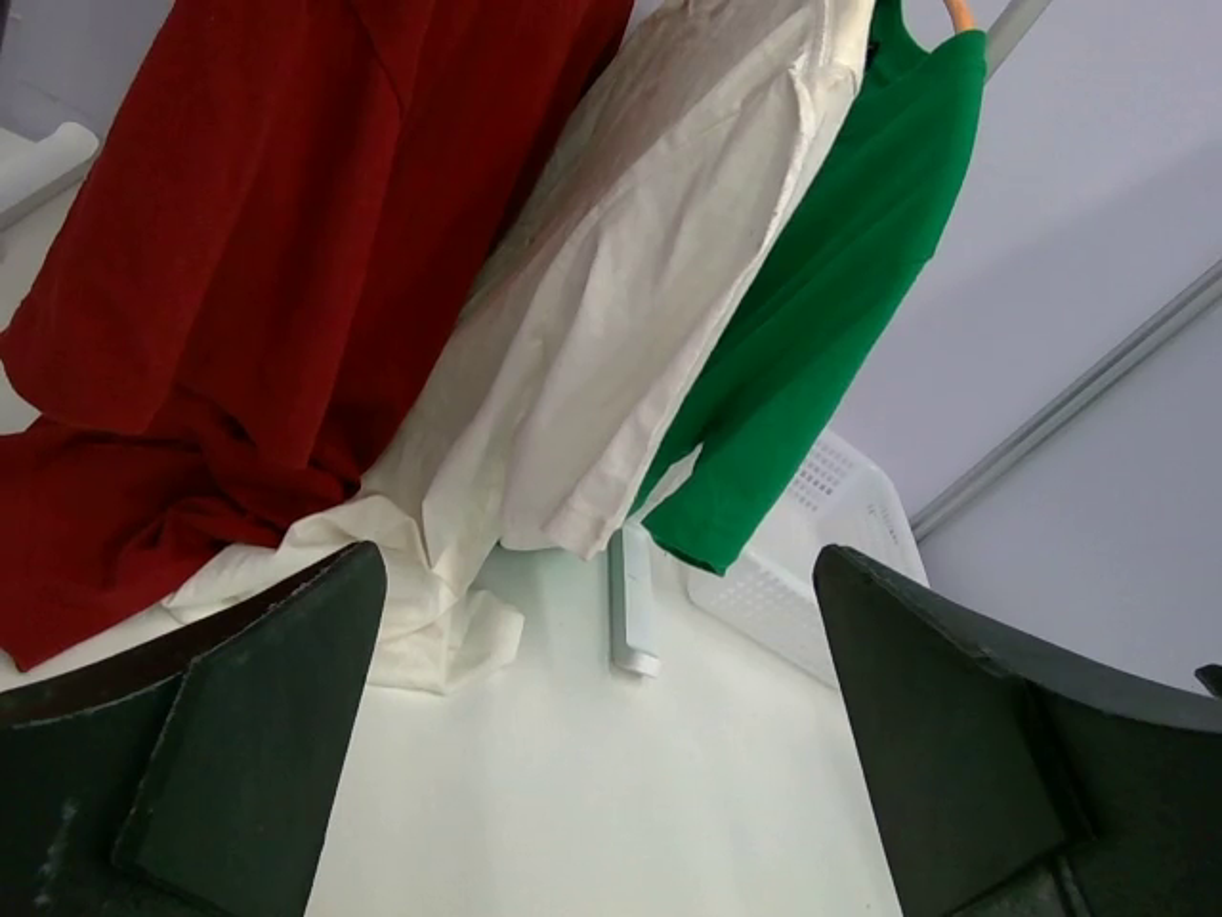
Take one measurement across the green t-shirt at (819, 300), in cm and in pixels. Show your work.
Physical size ≈ 28.6 cm
Opposite edges: (691, 563), (949, 38)
Size in pixels = sqrt((949 - 691)^2 + (563 - 38)^2) = 585 px
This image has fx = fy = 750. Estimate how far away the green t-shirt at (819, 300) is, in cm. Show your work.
Depth = focal length * physical size / size in pixels = 750 * 28.6 / 585 = 36.7 cm
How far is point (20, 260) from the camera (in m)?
0.51
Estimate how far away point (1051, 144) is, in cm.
75.2
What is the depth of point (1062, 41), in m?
0.69
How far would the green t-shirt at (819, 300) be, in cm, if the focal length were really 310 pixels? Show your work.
Depth = focal length * physical size / size in pixels = 310 * 28.6 / 585 = 15.2 cm
